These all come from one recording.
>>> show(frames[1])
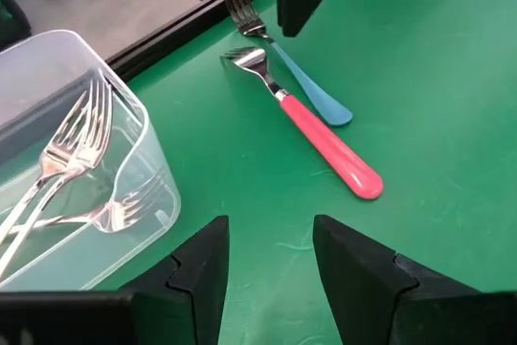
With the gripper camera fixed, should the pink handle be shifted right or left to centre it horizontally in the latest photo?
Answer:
left
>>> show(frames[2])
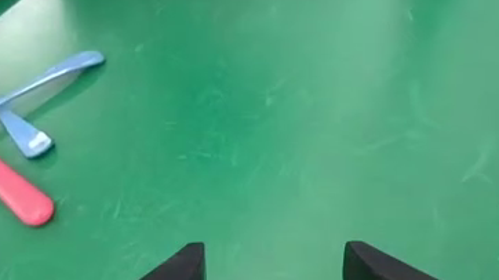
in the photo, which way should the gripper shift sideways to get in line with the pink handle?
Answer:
left
